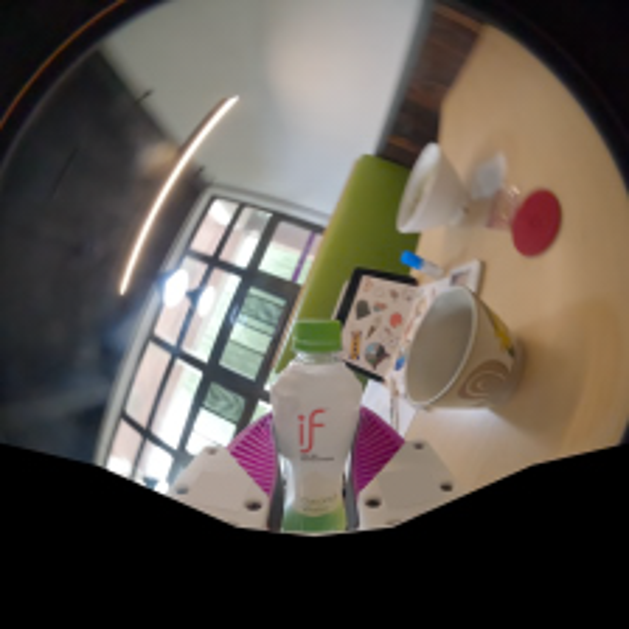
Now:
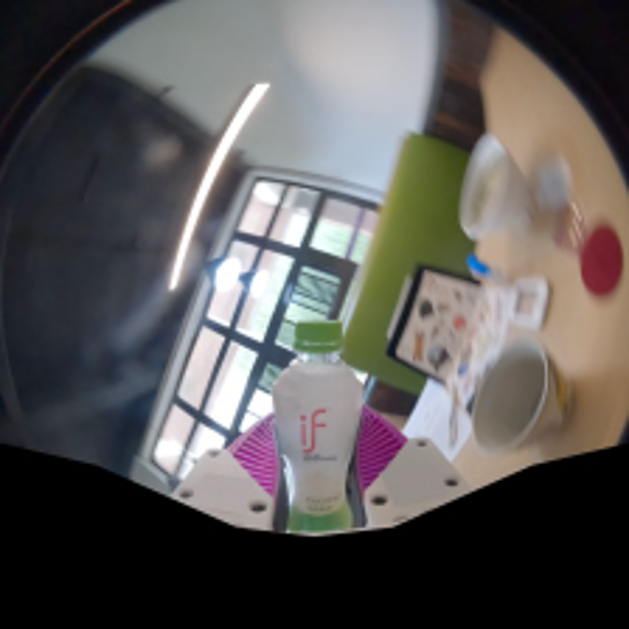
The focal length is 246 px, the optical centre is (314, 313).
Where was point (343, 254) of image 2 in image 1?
[290, 277]
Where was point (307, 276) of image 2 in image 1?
[254, 298]
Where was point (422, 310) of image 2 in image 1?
[358, 310]
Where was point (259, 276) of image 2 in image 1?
[207, 294]
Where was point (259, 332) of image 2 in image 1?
[204, 352]
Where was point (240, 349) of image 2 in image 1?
[185, 368]
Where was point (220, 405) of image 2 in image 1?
[167, 424]
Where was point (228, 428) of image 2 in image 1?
[175, 447]
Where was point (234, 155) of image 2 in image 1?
[194, 171]
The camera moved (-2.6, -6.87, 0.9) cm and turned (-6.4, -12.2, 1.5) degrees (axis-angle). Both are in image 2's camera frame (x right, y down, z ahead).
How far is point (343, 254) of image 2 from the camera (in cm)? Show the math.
Match in image 1: (290, 277)
Lens distortion: small
Corrected for the turn = (290, 277) rotated by (6.4, 12.2, -1.5) degrees = (341, 248)
Disparity in y = 248 - 254 = -6 px, too small to triangulate
Depth ~ 306.1 cm
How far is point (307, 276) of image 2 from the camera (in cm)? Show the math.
Match in image 1: (254, 298)
Lens distortion: small
Corrected for the turn = (254, 298) rotated by (6.4, 12.2, -1.5) degrees = (306, 272)
Disparity in y = 272 - 276 = -4 px, too small to triangulate
Depth ~ 314.0 cm
